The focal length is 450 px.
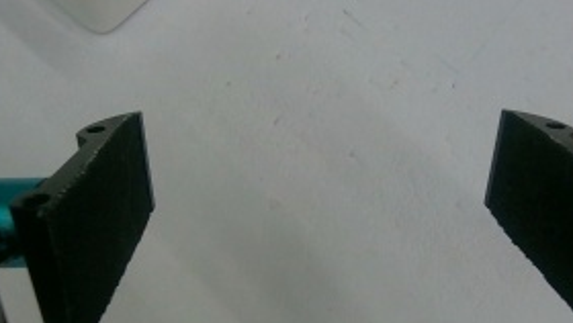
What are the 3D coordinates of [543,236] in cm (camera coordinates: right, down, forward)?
(5.3, 1.6, 9.2)

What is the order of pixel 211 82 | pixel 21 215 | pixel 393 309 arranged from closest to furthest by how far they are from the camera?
1. pixel 21 215
2. pixel 393 309
3. pixel 211 82

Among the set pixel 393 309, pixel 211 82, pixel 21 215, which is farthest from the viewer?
pixel 211 82

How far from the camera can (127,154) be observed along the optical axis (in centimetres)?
9.8

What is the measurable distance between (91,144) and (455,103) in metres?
0.17

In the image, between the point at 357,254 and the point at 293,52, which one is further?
the point at 293,52

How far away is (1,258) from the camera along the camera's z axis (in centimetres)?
7.3

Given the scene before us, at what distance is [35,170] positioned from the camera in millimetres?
190

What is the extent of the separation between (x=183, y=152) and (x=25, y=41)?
0.09 metres

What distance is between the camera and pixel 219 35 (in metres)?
0.21

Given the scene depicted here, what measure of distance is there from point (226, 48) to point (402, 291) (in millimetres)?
137

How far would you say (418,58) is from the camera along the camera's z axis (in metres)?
0.22

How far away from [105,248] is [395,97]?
0.16 meters

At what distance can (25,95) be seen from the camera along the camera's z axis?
19.9 cm

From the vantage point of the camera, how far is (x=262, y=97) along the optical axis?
0.21 metres

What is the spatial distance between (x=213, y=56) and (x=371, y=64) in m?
0.08

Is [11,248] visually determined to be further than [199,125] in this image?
No

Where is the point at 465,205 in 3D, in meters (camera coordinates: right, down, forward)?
(0.081, 0.020, 0.201)

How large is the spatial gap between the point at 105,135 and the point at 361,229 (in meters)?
0.13

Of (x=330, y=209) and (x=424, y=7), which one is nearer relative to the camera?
(x=330, y=209)

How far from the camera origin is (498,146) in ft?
0.36

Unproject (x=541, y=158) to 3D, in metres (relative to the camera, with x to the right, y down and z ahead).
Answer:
(0.053, -0.001, 0.092)

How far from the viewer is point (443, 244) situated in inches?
7.69
